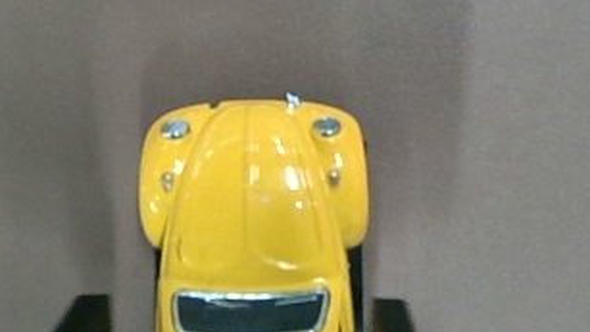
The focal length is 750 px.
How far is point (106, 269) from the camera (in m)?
0.170
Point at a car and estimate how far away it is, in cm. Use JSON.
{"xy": [254, 185], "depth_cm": 14.3}
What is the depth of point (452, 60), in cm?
16.6
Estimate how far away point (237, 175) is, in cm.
14.4
